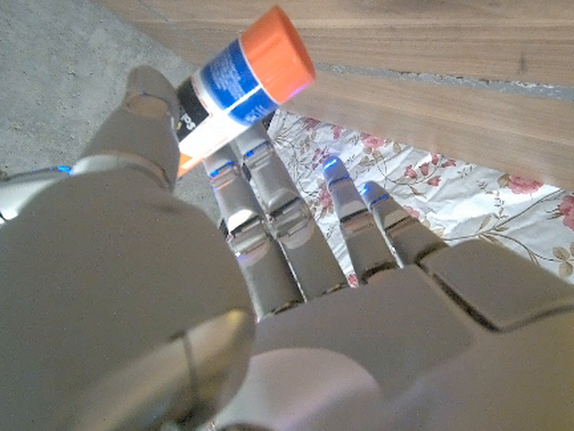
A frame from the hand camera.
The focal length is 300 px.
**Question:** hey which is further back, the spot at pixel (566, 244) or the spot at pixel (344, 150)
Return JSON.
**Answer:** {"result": "spot at pixel (344, 150)"}

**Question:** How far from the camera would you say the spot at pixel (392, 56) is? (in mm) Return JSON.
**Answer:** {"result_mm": 276}

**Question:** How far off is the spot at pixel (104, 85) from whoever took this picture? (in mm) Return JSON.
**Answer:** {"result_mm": 716}

